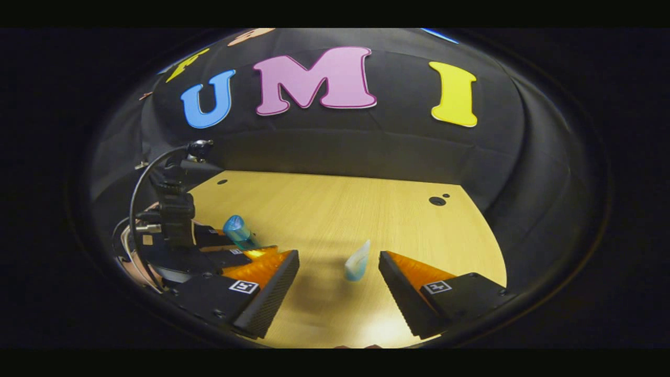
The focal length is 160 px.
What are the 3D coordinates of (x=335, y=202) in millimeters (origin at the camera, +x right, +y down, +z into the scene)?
(0, 6, 443)

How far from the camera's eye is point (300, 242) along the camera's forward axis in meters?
0.319

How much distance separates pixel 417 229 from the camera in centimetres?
33.2

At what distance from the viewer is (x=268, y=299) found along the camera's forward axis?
6.6cm

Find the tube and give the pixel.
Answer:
(359,261)

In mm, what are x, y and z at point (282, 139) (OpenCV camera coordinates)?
(-193, -256, 517)

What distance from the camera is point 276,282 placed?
0.281ft

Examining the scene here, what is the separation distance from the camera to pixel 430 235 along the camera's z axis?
31.0cm

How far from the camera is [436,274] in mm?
84

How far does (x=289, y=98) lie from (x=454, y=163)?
623mm

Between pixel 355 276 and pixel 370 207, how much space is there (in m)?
0.233

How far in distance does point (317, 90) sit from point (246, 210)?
0.468 m

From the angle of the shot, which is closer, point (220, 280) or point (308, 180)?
point (220, 280)

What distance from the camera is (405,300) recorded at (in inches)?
2.98

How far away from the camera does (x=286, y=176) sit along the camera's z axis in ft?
2.039

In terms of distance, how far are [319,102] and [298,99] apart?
0.071 meters

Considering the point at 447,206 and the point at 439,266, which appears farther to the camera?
the point at 447,206

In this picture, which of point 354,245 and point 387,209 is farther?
point 387,209
